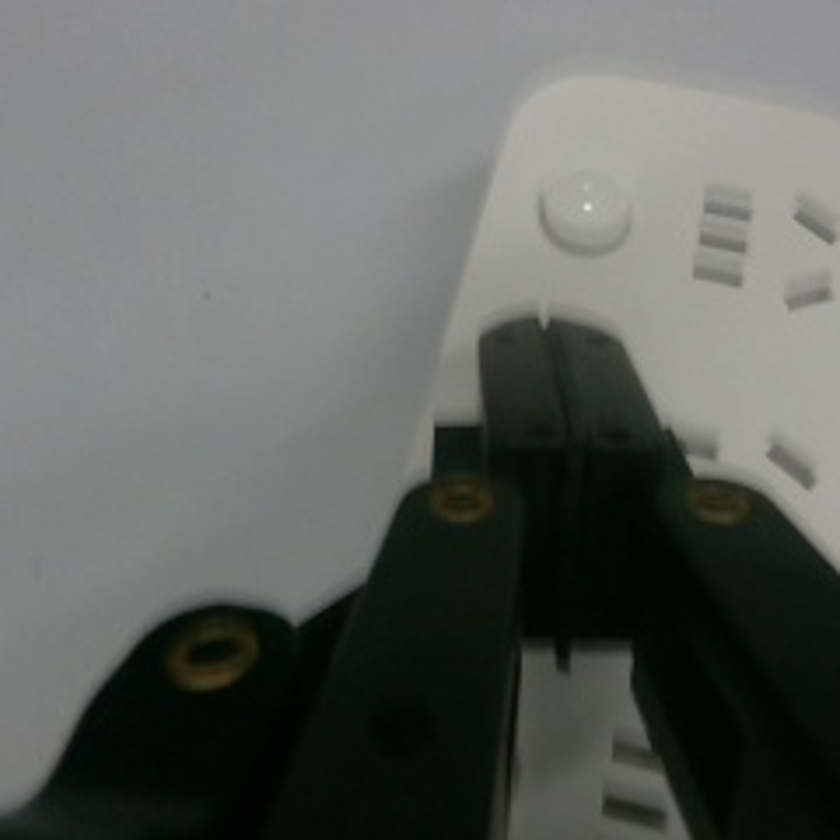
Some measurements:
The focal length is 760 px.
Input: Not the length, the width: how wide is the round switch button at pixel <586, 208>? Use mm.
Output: 14mm
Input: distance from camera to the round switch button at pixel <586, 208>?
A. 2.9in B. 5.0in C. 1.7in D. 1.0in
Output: B
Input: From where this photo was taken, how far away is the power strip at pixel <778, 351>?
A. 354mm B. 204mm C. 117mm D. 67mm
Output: C
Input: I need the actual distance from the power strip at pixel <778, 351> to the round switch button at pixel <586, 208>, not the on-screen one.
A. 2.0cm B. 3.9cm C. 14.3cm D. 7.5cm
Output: B
